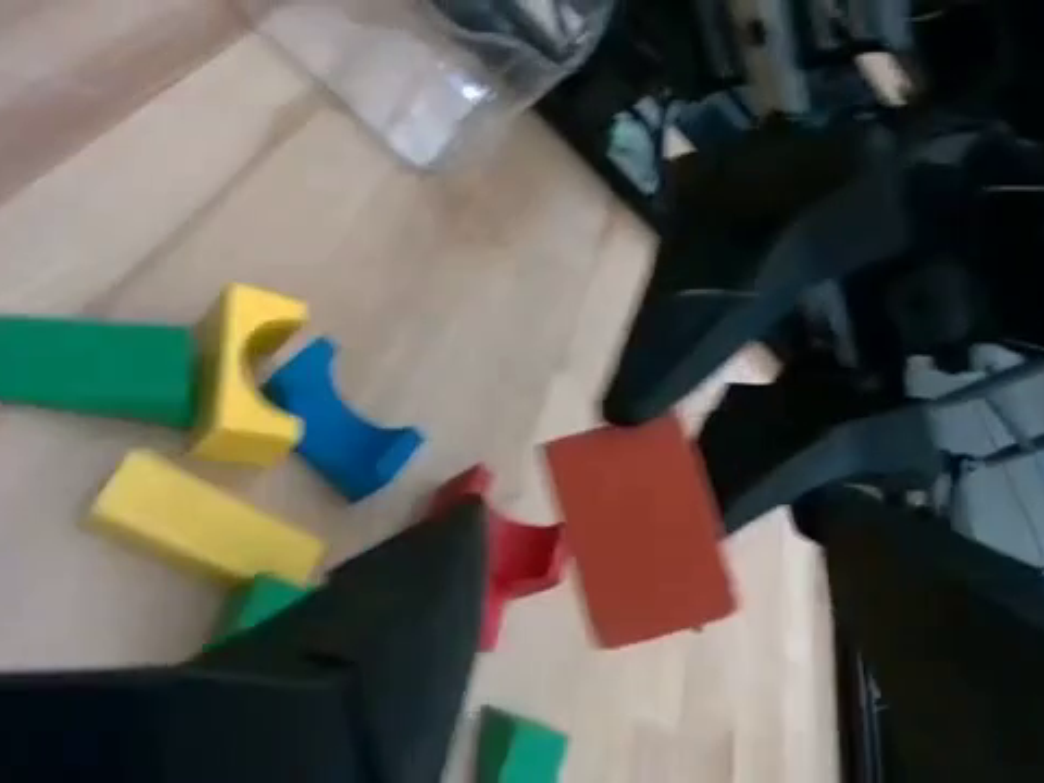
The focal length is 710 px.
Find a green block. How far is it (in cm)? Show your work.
Pixel: (98, 368)
Opposite edges: (78, 412), (91, 320)
Size in the image = √((91 − 78)² + (412 − 320)²) = 93 px
Physical size ≈ 3.2 cm
Distance = focal length × physical size ÷ size in the image = 710 × 3.2 ÷ 93 = 24.4 cm
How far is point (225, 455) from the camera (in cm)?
25.9
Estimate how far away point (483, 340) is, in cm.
39.2
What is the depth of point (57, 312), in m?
0.241
